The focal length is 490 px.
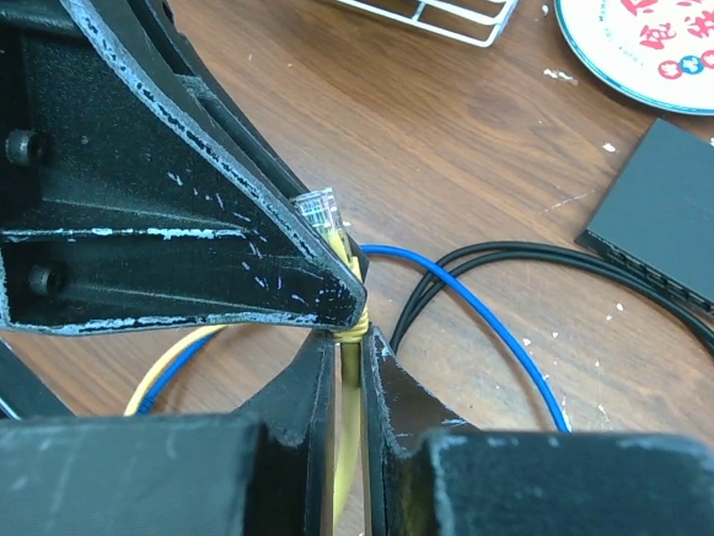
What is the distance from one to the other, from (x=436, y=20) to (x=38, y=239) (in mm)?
388

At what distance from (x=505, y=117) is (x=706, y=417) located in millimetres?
245

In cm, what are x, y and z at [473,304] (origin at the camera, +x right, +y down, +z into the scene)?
(7.7, 2.4, 31.8)

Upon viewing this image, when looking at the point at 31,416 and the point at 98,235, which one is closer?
the point at 98,235

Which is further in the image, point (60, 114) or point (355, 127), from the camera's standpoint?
point (355, 127)

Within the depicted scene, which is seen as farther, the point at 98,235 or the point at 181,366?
the point at 181,366

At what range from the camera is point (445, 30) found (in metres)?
0.40

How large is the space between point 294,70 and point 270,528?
1.327 feet

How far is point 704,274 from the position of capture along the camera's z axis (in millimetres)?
302

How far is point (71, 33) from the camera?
3.21 inches

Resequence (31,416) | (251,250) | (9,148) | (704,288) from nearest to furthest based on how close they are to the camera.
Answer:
(9,148)
(251,250)
(704,288)
(31,416)

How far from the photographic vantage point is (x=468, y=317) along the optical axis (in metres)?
0.33

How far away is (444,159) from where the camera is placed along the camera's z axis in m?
0.37

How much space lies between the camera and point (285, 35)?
41.2cm

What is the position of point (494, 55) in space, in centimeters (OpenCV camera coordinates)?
(11.0, -17.0, 38.8)

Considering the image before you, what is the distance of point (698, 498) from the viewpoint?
31 millimetres

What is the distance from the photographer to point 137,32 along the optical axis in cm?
8.7

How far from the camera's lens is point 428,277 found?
332 millimetres

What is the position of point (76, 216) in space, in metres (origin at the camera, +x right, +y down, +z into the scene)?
(-0.057, -0.010, 0.097)

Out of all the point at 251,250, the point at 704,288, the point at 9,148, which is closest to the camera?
the point at 9,148

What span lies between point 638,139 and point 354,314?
0.33 meters

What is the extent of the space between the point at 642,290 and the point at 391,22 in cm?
28.6

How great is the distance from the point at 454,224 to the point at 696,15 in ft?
0.84
